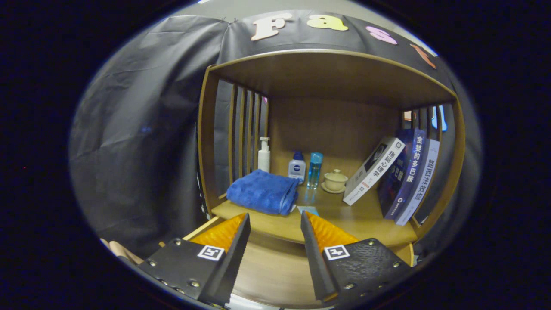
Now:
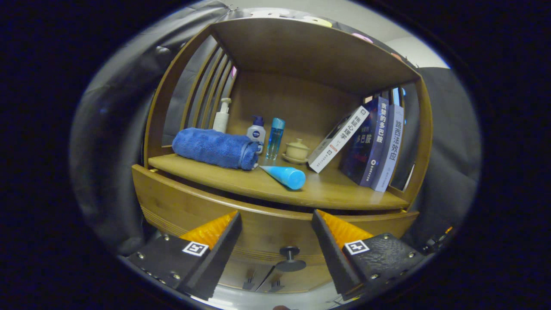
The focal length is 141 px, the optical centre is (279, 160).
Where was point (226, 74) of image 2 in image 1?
[257, 109]
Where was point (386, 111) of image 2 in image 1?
[422, 146]
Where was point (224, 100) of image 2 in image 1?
[262, 139]
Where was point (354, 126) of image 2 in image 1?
[387, 162]
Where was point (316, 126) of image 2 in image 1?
[354, 150]
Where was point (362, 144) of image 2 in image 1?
[395, 178]
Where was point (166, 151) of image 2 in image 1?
[222, 200]
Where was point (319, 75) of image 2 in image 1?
[351, 95]
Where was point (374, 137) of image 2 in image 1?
[405, 176]
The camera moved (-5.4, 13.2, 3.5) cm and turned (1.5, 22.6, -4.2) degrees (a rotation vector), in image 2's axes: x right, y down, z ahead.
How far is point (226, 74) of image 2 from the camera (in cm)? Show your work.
Match in image 1: (257, 109)
Lens distortion: too large to triangulate
Estimated depth ≈ 36.5 cm
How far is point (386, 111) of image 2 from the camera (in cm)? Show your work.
Match in image 1: (422, 146)
Lens distortion: too large to triangulate
Estimated depth ≈ 26.1 cm
